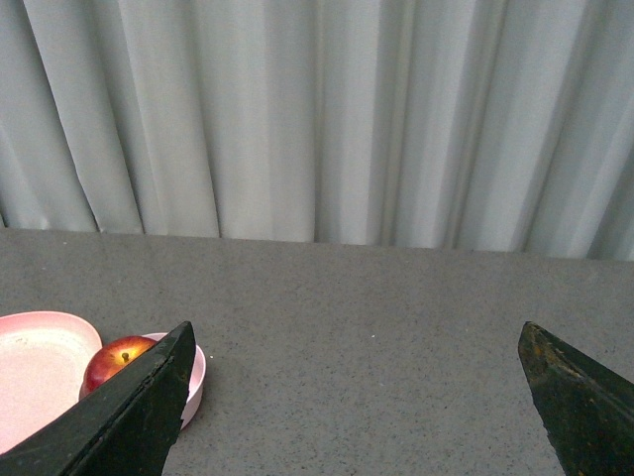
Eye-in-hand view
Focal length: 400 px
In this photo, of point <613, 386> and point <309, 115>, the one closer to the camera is point <613, 386>.
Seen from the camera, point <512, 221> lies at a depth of 69 cm.
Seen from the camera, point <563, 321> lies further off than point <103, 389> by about 47 cm.
